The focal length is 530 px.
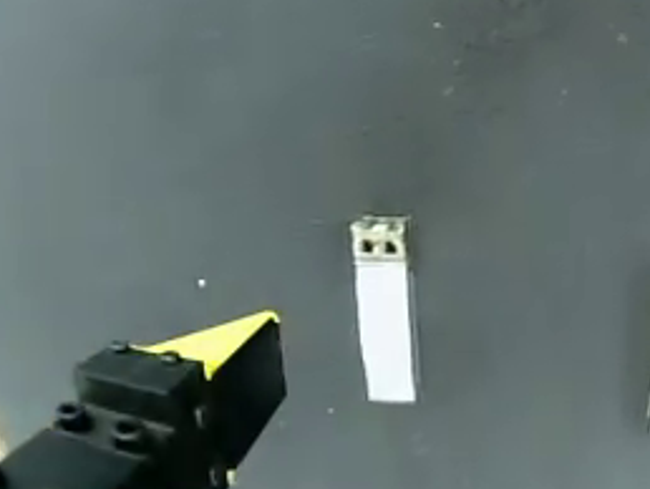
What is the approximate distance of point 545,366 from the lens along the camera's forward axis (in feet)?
0.476

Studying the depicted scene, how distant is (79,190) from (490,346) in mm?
157

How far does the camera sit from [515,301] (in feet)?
0.469

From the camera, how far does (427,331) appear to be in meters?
0.155

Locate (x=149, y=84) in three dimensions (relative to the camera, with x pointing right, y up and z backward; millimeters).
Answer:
(-62, 50, -168)

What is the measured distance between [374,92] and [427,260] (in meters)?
0.050

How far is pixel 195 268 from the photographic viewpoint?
17.8 cm

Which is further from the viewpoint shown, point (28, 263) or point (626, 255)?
point (28, 263)

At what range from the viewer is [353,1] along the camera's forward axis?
0.137 metres

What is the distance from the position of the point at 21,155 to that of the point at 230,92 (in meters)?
0.114

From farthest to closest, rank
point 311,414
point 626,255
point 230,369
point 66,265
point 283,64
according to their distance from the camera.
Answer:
point 66,265, point 311,414, point 283,64, point 626,255, point 230,369

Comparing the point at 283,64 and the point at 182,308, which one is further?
the point at 182,308

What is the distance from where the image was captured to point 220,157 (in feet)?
0.538

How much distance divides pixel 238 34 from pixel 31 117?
108 millimetres

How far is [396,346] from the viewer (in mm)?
156

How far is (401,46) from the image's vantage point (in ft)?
0.445

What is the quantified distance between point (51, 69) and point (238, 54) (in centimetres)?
9.1

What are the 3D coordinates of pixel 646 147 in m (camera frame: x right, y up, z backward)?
(0.084, 0.024, -0.119)

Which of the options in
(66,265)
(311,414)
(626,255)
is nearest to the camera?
(626,255)

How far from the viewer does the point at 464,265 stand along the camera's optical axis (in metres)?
0.145

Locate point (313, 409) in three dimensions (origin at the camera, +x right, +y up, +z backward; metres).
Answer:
(-0.006, -0.056, -0.177)

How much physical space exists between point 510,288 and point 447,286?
0.018 metres

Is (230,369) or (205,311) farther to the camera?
(205,311)
